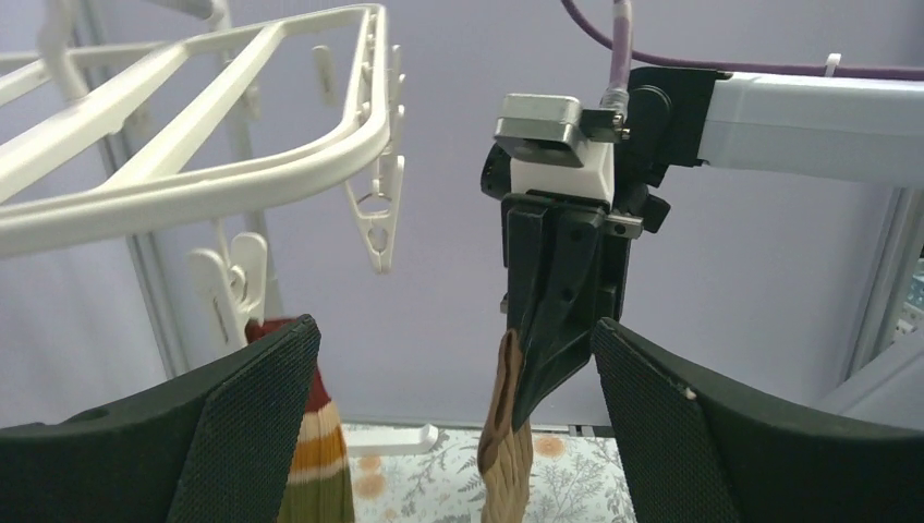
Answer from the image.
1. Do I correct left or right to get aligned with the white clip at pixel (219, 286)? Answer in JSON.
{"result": "left"}
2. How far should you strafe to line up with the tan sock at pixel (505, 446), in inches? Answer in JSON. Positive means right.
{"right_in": 0.9}
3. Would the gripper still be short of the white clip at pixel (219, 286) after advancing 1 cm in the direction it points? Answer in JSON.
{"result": true}
